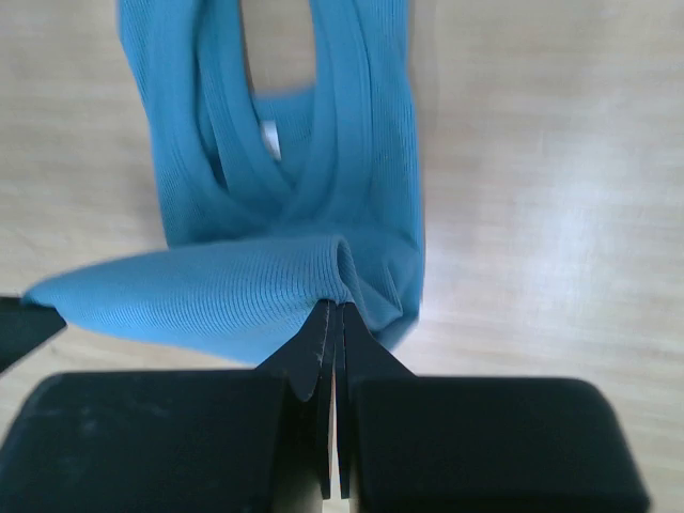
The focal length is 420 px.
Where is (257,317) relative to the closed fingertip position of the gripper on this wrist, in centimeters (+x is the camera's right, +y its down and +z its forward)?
(-2.9, 0.5, 0.5)

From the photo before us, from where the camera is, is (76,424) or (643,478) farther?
(643,478)

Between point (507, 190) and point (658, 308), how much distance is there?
0.343ft

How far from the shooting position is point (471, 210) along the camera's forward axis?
0.23 m

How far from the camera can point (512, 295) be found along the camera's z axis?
24.2 cm

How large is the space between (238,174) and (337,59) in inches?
3.43

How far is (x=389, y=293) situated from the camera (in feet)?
0.68

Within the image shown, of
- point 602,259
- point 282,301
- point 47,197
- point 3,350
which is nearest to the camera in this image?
point 282,301

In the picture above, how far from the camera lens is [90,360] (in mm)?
348

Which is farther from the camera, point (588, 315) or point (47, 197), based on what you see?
point (47, 197)

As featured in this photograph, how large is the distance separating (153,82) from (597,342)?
297 mm

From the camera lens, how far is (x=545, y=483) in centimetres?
3.0

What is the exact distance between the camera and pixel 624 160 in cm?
20.5

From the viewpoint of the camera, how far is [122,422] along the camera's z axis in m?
0.03

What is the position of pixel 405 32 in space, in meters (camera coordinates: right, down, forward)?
(0.030, -0.109, 0.203)

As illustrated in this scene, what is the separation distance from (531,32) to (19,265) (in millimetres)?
389

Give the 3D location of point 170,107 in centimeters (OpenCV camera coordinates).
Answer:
(-10.1, -8.7, 24.3)

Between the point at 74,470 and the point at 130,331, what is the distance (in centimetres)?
16.0

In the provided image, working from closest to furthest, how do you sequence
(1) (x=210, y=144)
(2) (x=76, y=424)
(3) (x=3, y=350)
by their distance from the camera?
1. (2) (x=76, y=424)
2. (3) (x=3, y=350)
3. (1) (x=210, y=144)

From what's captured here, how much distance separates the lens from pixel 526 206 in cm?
22.4

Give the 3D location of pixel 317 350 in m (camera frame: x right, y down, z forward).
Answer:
(-0.006, 0.021, 0.094)

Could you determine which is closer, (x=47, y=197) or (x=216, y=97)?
(x=216, y=97)

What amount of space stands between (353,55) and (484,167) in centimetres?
9.0

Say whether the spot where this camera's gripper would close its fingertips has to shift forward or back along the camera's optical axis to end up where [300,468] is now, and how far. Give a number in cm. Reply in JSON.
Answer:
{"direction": "back", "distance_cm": 9.3}

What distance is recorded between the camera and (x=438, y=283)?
0.25m

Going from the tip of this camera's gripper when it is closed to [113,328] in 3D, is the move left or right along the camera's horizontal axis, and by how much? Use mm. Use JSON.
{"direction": "left", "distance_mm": 94}

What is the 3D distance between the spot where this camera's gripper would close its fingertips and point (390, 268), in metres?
0.07
